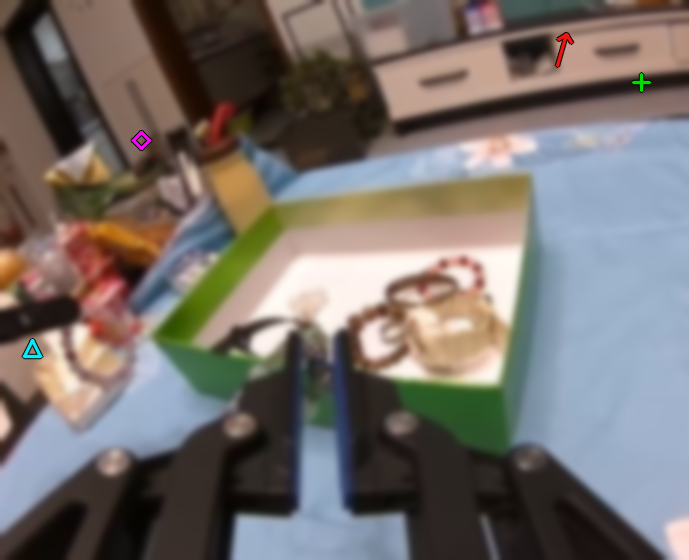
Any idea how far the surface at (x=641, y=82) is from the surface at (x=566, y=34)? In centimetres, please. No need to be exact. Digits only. 45
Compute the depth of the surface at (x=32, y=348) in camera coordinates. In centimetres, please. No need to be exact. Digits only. 45
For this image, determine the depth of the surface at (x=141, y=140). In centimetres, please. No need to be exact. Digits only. 279
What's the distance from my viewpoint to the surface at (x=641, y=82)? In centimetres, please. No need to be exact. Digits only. 139
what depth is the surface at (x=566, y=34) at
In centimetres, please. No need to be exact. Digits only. 136
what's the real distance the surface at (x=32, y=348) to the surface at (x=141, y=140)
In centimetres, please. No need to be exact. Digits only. 284
